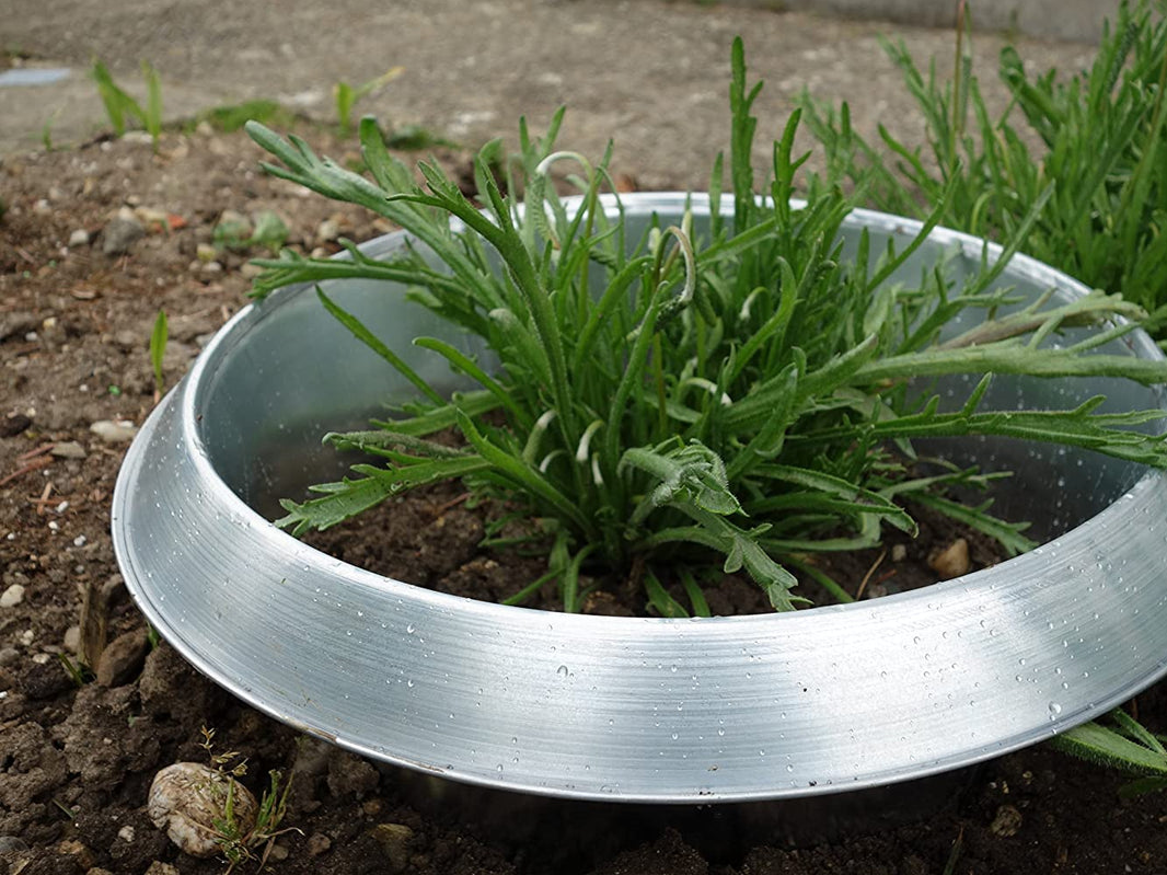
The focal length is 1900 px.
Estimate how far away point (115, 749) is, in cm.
47.8
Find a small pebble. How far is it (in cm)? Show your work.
Pixel: (197, 806)
Opposite edges: (149, 795), (254, 819)
Size in pixels = √((254 − 149)² + (819 − 795)²) = 108 px
Physical size ≈ 2.6 cm
Depth = focal length × physical size ÷ size in pixels = 1900 × 2.6 ÷ 108 = 45.7 cm
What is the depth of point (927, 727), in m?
0.40
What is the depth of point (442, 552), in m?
0.53
